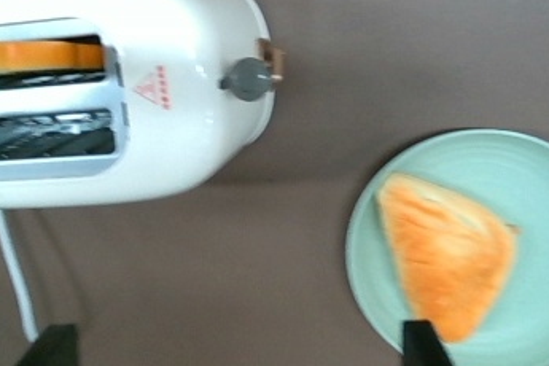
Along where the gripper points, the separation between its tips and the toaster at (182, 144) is 7 inches.
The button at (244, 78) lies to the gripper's left.
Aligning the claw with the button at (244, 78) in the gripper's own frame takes 1 inch to the left and 2 inches up.
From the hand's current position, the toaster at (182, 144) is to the left.
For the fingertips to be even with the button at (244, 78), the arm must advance 8 inches.
